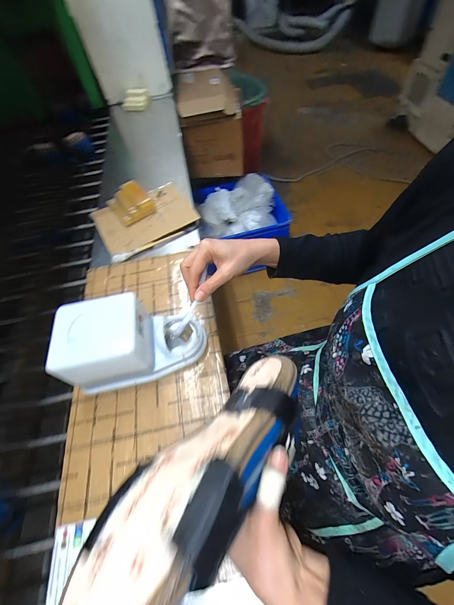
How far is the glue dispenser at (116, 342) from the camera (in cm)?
38.9
